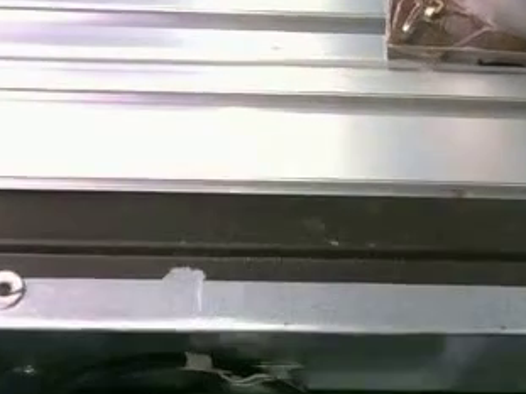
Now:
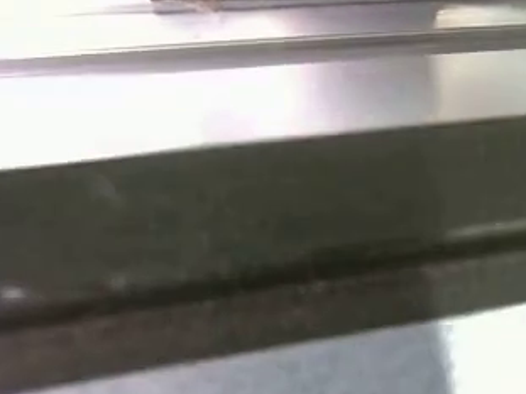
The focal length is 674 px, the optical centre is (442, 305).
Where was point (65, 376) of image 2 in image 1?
[345, 278]
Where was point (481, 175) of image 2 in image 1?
out of view
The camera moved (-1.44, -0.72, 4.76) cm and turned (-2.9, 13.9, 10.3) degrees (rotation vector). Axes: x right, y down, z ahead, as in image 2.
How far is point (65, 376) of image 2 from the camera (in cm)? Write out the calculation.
Same point in image 1: (345, 278)
Lens distortion: small
Without the rotation = (345, 278) rotated by (2.9, -13.9, -10.3) degrees = (162, 275)
Shift in y = 275 - 376 = -101 px
Pixels from centre = 275 - 305 = -30 px
Depth = (focal length · move down - pixels from centre · move ahead) / shift = (674 · (-0.72) - (-30) · 4.76) / (-101) = (-485.28 - (-142.8)) / (-101) = -342.48 / (-101) = 3.4 cm
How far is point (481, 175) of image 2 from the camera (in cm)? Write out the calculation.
Same point in image 1: out of view, so can't triangulate
Depth by eye ≈ 4.2 cm
